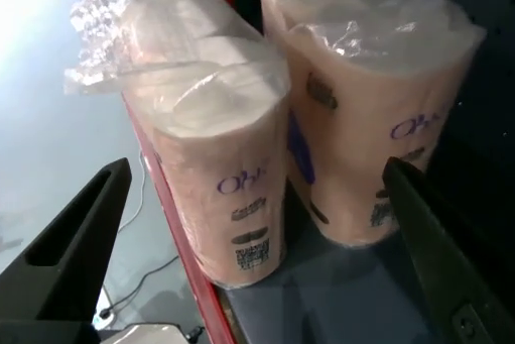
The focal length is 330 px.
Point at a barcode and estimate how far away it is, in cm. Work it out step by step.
Position in the image: (252, 255)
Opposite edges: (237, 262), (268, 250)
Apparent size = √((268 - 237)² + (262 - 250)²) = 33 px
Real size ≈ 2.6 cm
Distance = focal length × real size / apparent size = 330 × 2.6 / 33 = 26.0 cm
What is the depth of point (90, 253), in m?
0.090
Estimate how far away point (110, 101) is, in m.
1.884
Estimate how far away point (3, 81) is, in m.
2.192
